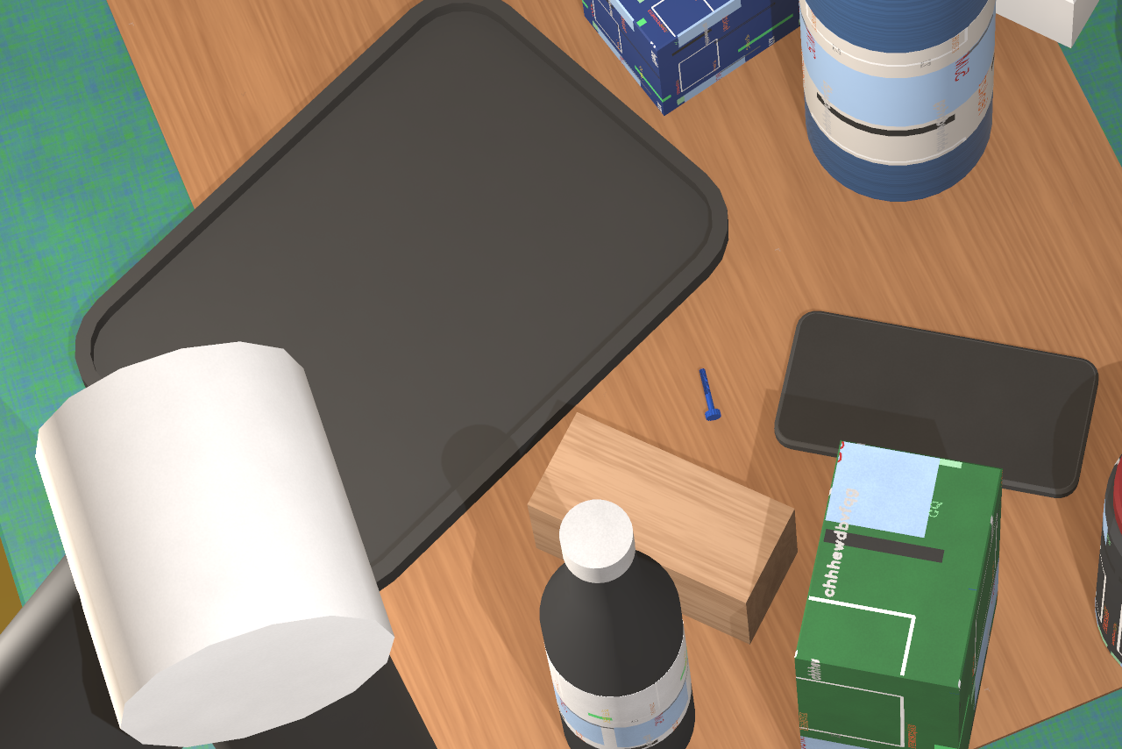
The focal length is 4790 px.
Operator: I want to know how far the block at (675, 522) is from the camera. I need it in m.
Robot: 2.13 metres
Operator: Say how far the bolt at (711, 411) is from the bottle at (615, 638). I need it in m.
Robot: 0.23 metres
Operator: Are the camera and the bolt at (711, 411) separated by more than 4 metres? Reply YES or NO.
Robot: NO
